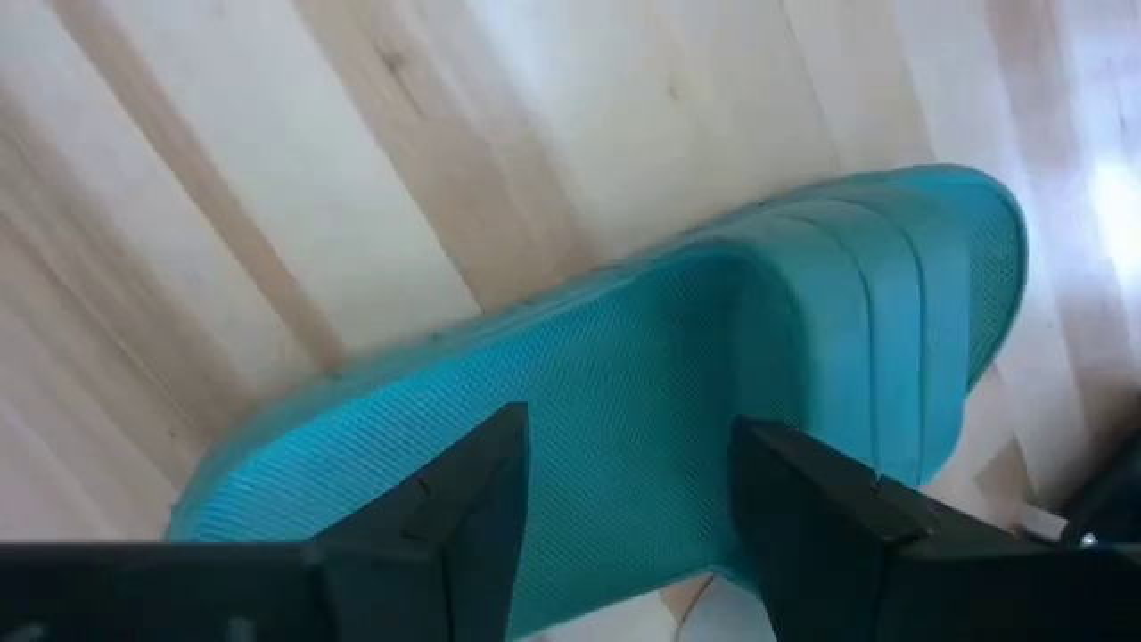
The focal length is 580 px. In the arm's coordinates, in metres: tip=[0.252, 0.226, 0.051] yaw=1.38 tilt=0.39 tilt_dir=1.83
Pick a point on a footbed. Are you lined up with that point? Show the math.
Footbed: at (624, 384)
Going straight down, the gripper lands at: (557, 368)
Error right in the image ≈ 0.017 m
Error up in the image ≈ -0.006 m
Image right, in the arm's axes = (cos(yaw), sin(yaw)) = (cos(1.38), sin(1.38)) = (0.190, 0.982)
Image up, in the arm's axes = (-sin(yaw), cos(yaw)) = (-0.982, 0.190)
Move = error right × image right + error up × image up = 0.017 × (0.190, 0.982) + (-0.006) × (-0.982, 0.190) = (0.009, 0.016) m
New position = tip + move = (0.252, 0.226) + (0.009, 0.016) = (0.261, 0.242) m
Length of the move = √(0.009² + 0.016²) = 0.018 m
Lined up (within 0.02 m)? 0.018 < 0.02, so yes
